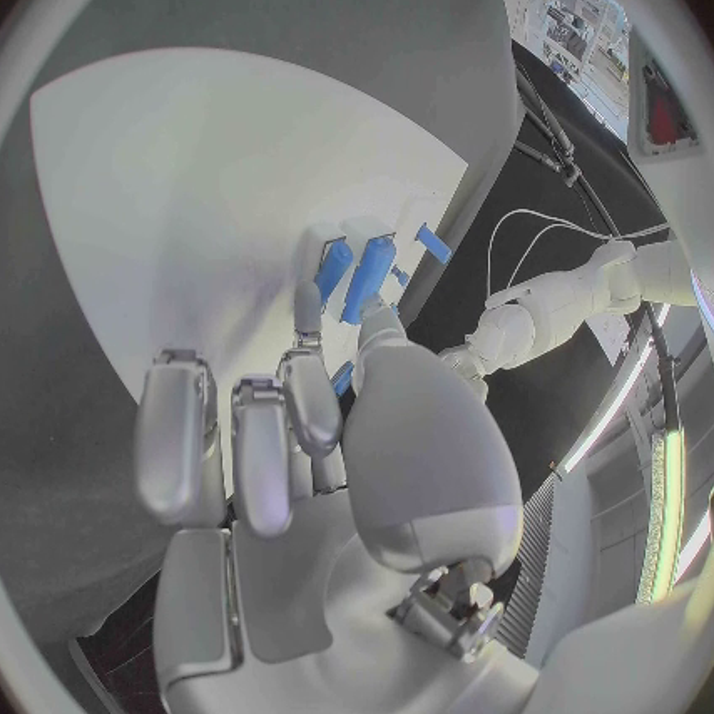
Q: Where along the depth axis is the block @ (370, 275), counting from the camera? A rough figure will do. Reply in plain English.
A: Approximately 16 centimetres.
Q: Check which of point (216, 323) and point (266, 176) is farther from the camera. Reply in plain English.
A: That's point (216, 323).
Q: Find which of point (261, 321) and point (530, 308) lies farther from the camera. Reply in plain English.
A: Point (530, 308) is the more distant one.
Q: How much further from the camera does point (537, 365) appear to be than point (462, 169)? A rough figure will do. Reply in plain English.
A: 62 centimetres, approximately.
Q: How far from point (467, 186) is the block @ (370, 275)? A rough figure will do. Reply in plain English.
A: I'd say 31 centimetres.
